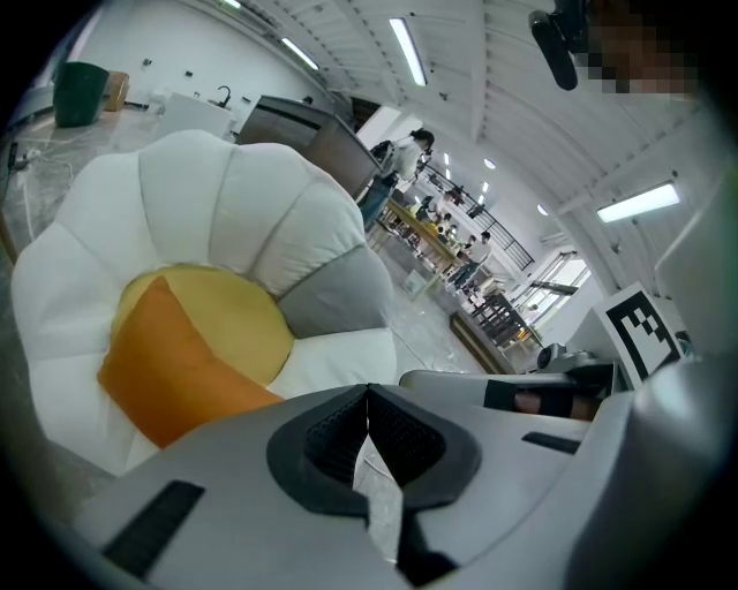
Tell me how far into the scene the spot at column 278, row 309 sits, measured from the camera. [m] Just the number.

0.440

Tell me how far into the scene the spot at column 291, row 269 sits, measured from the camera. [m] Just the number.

0.444

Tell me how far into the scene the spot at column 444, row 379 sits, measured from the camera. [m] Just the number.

0.092

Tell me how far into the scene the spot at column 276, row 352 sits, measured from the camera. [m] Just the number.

0.344

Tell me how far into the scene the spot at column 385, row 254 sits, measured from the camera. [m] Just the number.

3.043

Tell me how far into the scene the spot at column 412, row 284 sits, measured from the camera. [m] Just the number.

2.243

